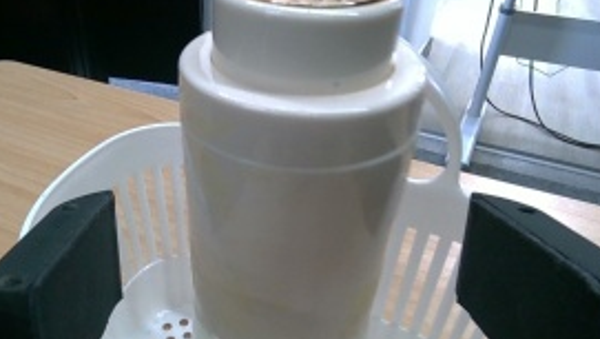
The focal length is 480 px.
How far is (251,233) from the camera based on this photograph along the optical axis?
0.088m

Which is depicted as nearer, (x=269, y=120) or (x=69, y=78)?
(x=269, y=120)

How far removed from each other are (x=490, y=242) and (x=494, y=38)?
174.5 centimetres

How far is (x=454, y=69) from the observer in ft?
7.426

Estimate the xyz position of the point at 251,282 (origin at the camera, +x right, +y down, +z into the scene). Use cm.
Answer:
(-1.0, 2.3, 9.5)

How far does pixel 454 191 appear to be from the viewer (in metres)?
0.169

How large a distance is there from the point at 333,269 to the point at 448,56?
8.106 feet

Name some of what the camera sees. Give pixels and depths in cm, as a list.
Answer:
- white perforated basket (158, 304): 22.8 cm

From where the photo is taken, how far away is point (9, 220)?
288 mm

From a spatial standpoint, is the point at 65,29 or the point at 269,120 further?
the point at 65,29

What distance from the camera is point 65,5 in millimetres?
1368

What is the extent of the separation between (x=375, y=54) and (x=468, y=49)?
260.4 cm

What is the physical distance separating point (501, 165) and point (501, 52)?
376mm

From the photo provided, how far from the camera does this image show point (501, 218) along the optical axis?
9.1cm

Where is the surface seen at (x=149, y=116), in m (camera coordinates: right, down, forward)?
(-0.133, -0.047, 0.416)

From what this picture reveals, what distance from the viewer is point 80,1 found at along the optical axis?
1.387m

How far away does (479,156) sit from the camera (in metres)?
1.681
